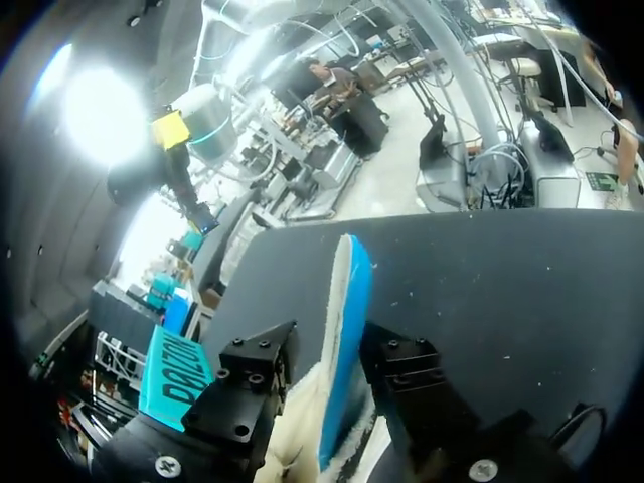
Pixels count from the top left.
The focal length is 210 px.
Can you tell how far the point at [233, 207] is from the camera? It's roughly 1.47 m from the lens.
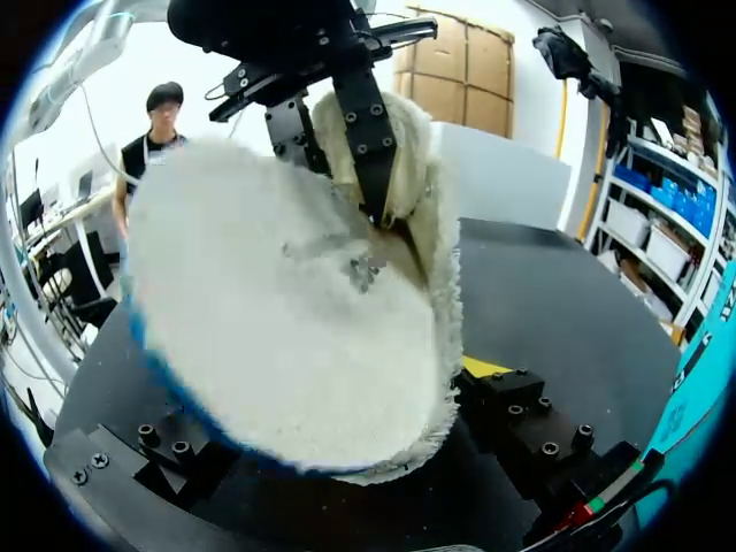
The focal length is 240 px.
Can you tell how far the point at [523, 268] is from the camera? It's roughly 0.24 m from the lens.
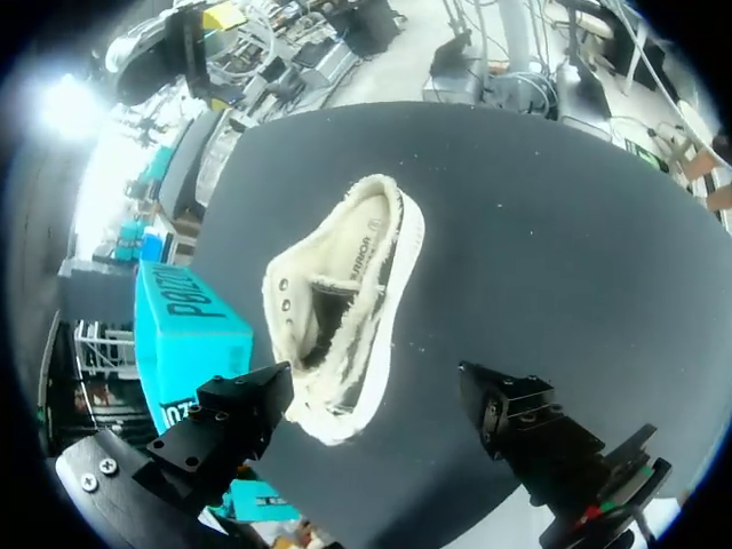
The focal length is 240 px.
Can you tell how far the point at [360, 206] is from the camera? It's roughly 0.22 m from the lens.
